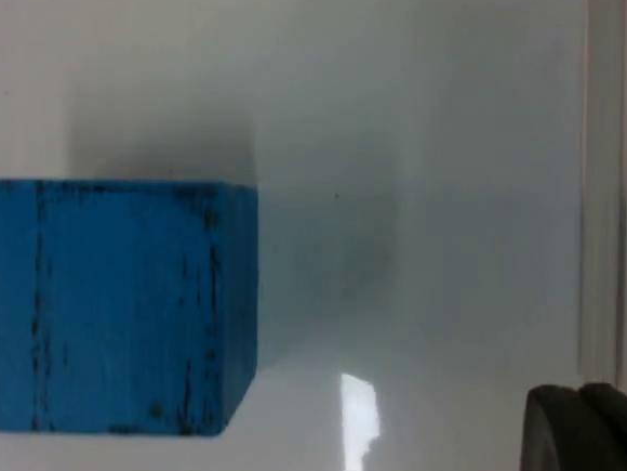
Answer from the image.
What's the distance to the blue cube at (118,306) from the camera position?
About 13.9 cm from the camera.
